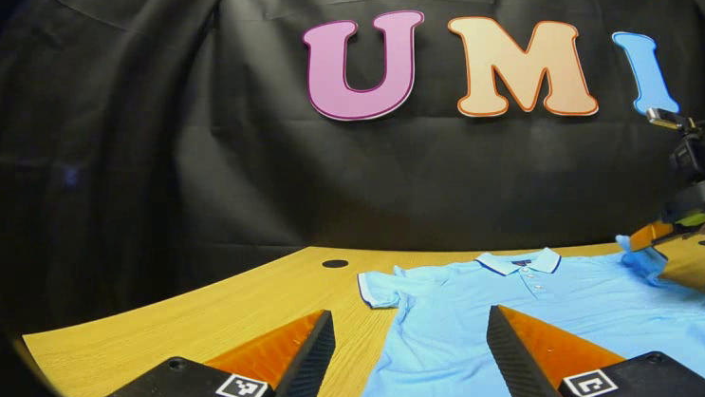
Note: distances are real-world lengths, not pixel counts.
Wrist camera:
Prompt: How far from the spot at pixel (370,54) is the spot at pixel (419,81)?
Response: Approximately 13.8cm.

Prompt: Tell me the distance from the camera to the spot at pixel (531,255).
Response: Approximately 48.1cm.

Prompt: ok so the spot at pixel (509,98) and the spot at pixel (370,54), which one is further away from the camera in this shot
Response: The spot at pixel (370,54).

